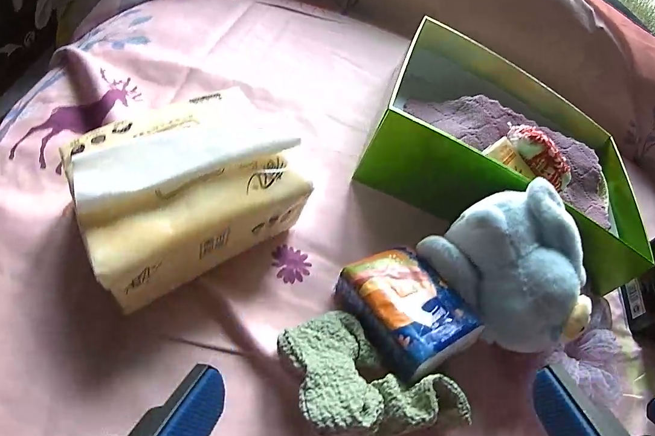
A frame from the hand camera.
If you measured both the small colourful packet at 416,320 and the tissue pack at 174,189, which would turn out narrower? The small colourful packet
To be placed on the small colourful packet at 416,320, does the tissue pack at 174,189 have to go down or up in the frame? Down
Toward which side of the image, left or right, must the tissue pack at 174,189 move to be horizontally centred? Right
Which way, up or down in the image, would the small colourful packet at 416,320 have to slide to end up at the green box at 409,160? Up
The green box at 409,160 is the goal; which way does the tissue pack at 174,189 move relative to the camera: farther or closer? Farther
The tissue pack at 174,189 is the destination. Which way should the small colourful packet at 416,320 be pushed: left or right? Left
